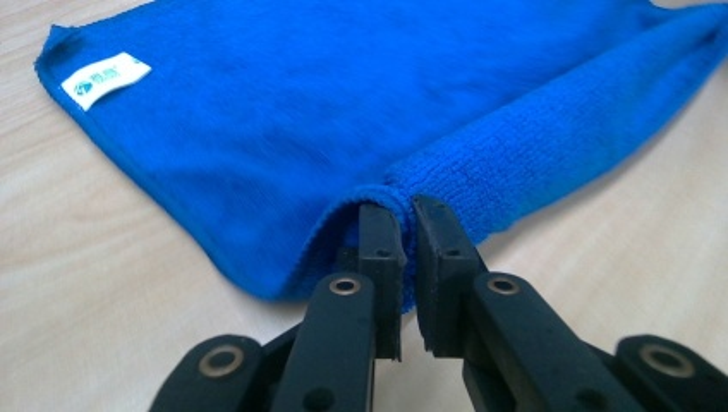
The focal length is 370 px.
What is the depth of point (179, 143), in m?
0.157
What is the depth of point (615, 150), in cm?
17.0
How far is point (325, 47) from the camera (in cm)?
19.6
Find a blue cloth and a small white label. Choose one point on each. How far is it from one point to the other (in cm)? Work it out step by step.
Blue cloth: pixel (311, 107), depth ≈ 17.2 cm
Small white label: pixel (119, 71), depth ≈ 17.5 cm
Gap in the image plane ≈ 9.3 cm
Depth gap = 17.5 − 17.2 = 0.3 cm
Total distance = √(gap in the image plane² + depth gap²) = √(9.3² + 0.3²) = 9.3 cm
